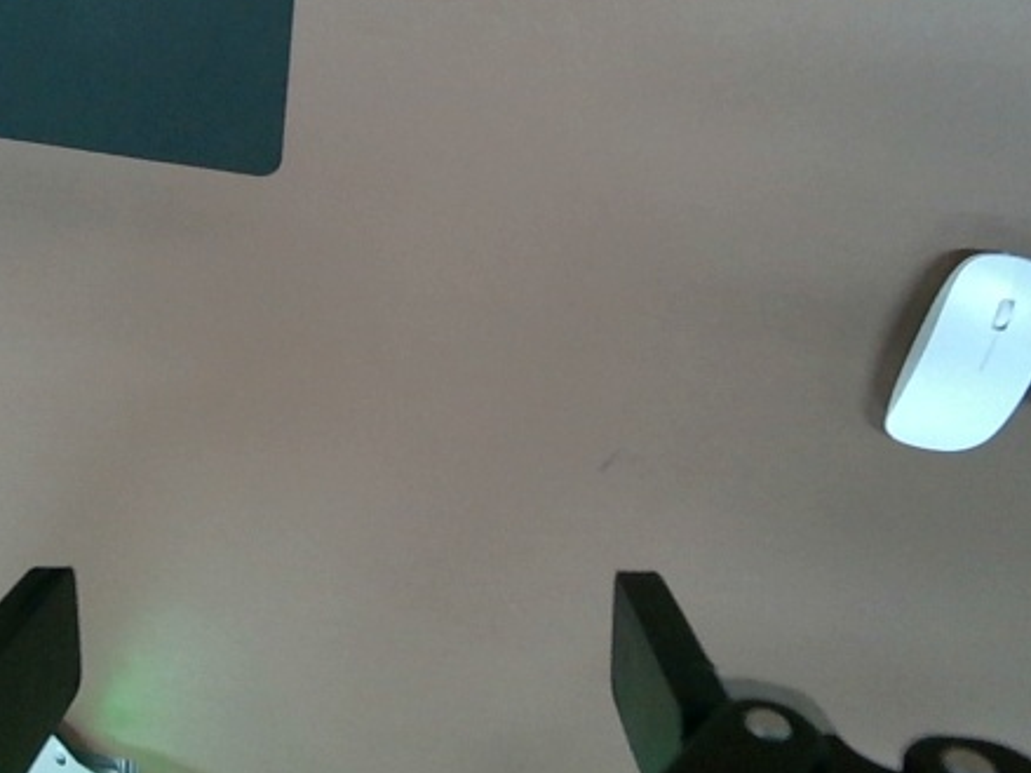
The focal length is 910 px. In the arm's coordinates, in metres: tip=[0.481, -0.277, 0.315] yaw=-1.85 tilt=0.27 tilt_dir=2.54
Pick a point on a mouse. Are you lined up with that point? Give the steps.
Mouse: pixel (966, 377)
Going straight down, the gripper lands at: (435, 181)
Error right in the picture ≈ 0.268 m
Error up in the picture ≈ -0.095 m
Picture right, in the arm's axes = (cos(yaw), sin(yaw)) = (cos(-1.85), sin(-1.85)) = (-0.276, -0.961)
Picture up, in the arm's axes = (-sin(yaw), cos(yaw)) = (0.961, -0.276)
Move = error right * picture right + error up * picture up = 0.268 * (-0.276, -0.961) + (-0.095) * (0.961, -0.276) = (-0.165, -0.231) m
Target = tip + move = (0.481, -0.277) + (-0.165, -0.231) = (0.316, -0.508) m
Distance to move = sqrt((-0.165)^2 + (-0.231)^2) = 0.284 m
Lined up (within 0.02 m)? 0.284 >= 0.02, so no
